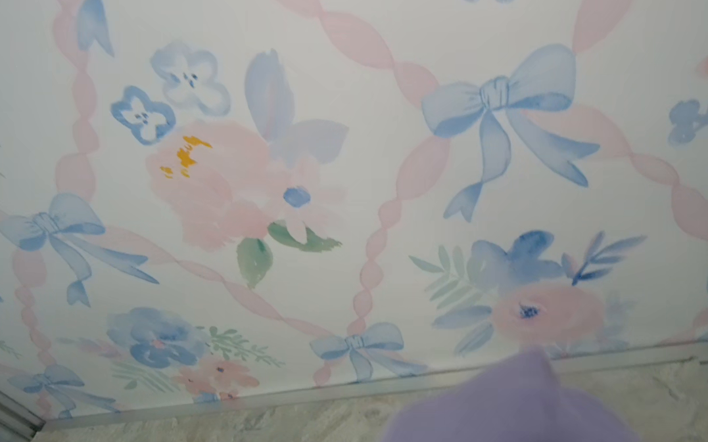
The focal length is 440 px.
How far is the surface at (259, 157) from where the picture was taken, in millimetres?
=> 488
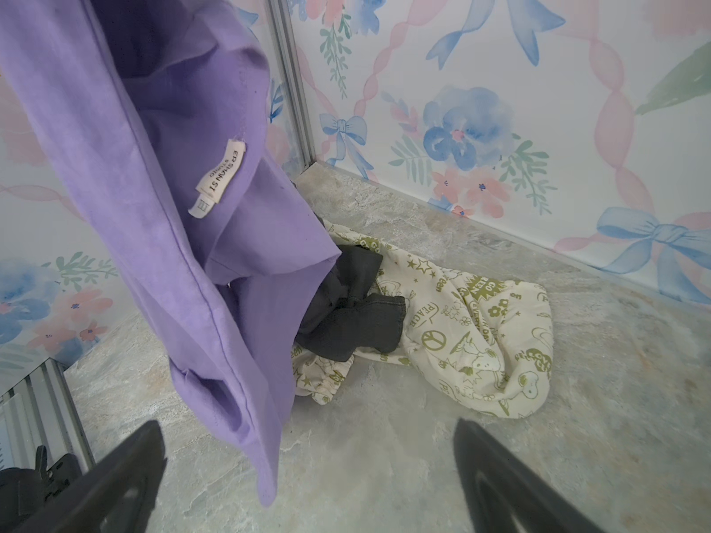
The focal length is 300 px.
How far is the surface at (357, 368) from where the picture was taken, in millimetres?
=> 458
